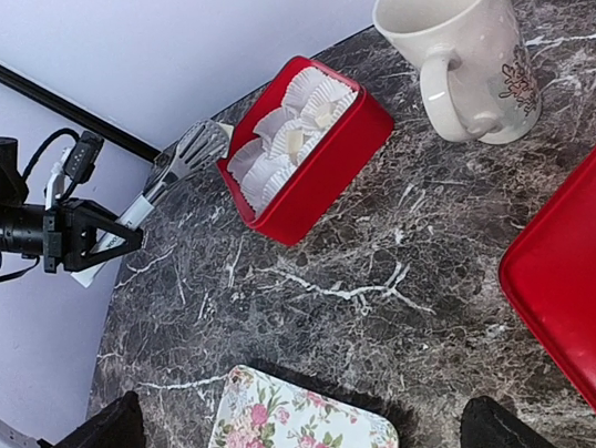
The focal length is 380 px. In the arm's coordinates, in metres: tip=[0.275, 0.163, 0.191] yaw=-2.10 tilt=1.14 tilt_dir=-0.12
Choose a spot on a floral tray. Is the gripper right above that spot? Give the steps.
Floral tray: at (283, 436)
Going straight down, the gripper lands at: (487, 416)
Gap right in the image ≈ -0.189 m
Gap up in the image ≈ -0.003 m
Image right, in the arm's axes = (cos(yaw), sin(yaw)) = (cos(-2.10), sin(-2.10)) = (-0.505, -0.863)
Image up, in the arm's axes = (-sin(yaw), cos(yaw)) = (0.863, -0.505)
Move = gap right · image right + gap up · image up = -0.189 · (-0.505, -0.863) + (-0.003) · (0.863, -0.505) = (0.093, 0.165) m
Target = tip + move = (0.275, 0.163) + (0.093, 0.165) = (0.368, 0.328) m
Length of the move = √(0.093² + 0.165²) = 0.189 m
Lined up (within 0.02 m)? 0.189 ≥ 0.02, so no
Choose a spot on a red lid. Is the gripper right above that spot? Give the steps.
Red lid: at (583, 274)
Going straight down, the gripper lands at: (487, 416)
Gap right in the image ≈ 0.083 m
Gap up in the image ≈ 0.075 m
Image right, in the arm's axes = (cos(yaw), sin(yaw)) = (cos(-2.10), sin(-2.10)) = (-0.505, -0.863)
Image up, in the arm's axes = (-sin(yaw), cos(yaw)) = (0.863, -0.505)
Move = gap right · image right + gap up · image up = 0.083 · (-0.505, -0.863) + 0.075 · (0.863, -0.505) = (0.023, -0.110) m
Target = tip + move = (0.275, 0.163) + (0.023, -0.110) = (0.298, 0.053) m
Length of the move = √(0.023² + (-0.110)²) = 0.112 m
Lined up (within 0.02 m)? 0.112 ≥ 0.02, so no
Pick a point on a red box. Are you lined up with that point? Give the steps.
Red box: at (341, 153)
Going straight down, the gripper lands at: (487, 416)
Gap right in the image ≈ -0.081 m
Gap up in the image ≈ 0.248 m
Image right, in the arm's axes = (cos(yaw), sin(yaw)) = (cos(-2.10), sin(-2.10)) = (-0.505, -0.863)
Image up, in the arm's axes = (-sin(yaw), cos(yaw)) = (0.863, -0.505)
Move = gap right · image right + gap up · image up = -0.081 · (-0.505, -0.863) + 0.248 · (0.863, -0.505) = (0.255, -0.055) m
Target = tip + move = (0.275, 0.163) + (0.255, -0.055) = (0.530, 0.108) m
Length of the move = √(0.255² + (-0.055)²) = 0.261 m
Lined up (within 0.02 m)? 0.261 ≥ 0.02, so no
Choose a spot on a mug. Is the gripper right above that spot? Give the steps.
Mug: at (428, 6)
Going straight down, the gripper lands at: (487, 416)
Gap right in the image ≈ 0.062 m (as if seen from straight overhead; perspective puts the point's pixel left of the landing spot)
Gap up in the image ≈ 0.264 m
Image right, in the arm's axes = (cos(yaw), sin(yaw)) = (cos(-2.10), sin(-2.10)) = (-0.505, -0.863)
Image up, in the arm's axes = (-sin(yaw), cos(yaw)) = (0.863, -0.505)
Move = gap right · image right + gap up · image up = 0.062 · (-0.505, -0.863) + 0.264 · (0.863, -0.505) = (0.197, -0.187) m
Target = tip + move = (0.275, 0.163) + (0.197, -0.187) = (0.472, -0.024) m
Length of the move = √(0.197² + (-0.187)²) = 0.272 m
Lined up (within 0.02 m)? 0.272 ≥ 0.02, so no
